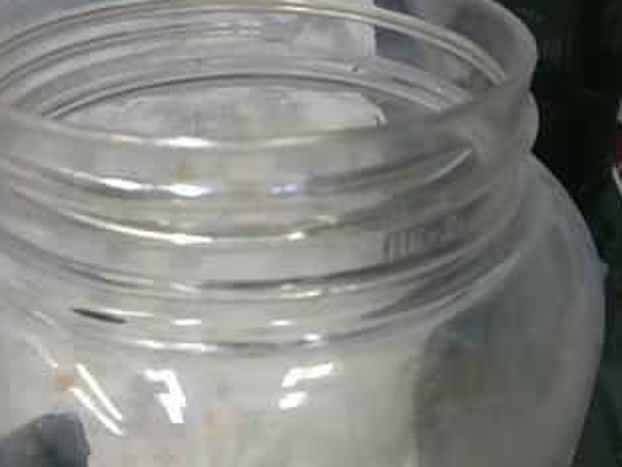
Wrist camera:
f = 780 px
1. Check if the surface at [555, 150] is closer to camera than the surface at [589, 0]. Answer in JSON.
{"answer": false}
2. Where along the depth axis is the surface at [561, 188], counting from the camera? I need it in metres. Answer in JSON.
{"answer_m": 0.411}
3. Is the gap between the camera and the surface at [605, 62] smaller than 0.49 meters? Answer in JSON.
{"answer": true}
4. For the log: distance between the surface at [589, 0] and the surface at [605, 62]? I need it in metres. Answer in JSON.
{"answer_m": 0.031}
